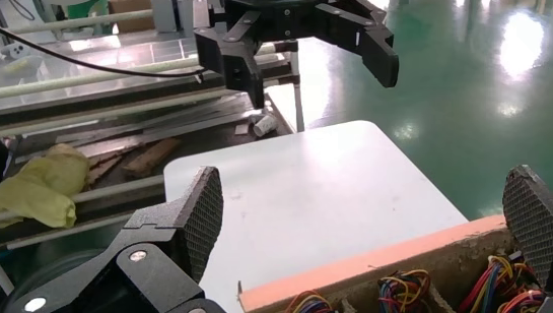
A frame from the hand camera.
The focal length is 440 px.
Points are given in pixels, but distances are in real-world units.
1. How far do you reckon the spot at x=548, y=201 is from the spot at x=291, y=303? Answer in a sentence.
The 3D distance between the spot at x=548, y=201 and the spot at x=291, y=303 comes to 337 mm.
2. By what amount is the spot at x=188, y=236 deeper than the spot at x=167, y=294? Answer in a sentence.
The depth of the spot at x=188, y=236 exceeds that of the spot at x=167, y=294 by 30 mm.
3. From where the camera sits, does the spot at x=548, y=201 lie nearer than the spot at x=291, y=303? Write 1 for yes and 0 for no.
1
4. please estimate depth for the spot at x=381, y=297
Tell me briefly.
The depth of the spot at x=381, y=297 is 418 mm.
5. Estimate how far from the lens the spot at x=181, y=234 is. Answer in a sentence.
The spot at x=181, y=234 appears at a camera distance of 116 mm.
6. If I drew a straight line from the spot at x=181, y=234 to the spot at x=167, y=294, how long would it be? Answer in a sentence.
distance from the spot at x=181, y=234 to the spot at x=167, y=294 is roughly 28 mm
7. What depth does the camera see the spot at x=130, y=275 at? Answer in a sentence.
The camera sees the spot at x=130, y=275 at a depth of 96 mm.
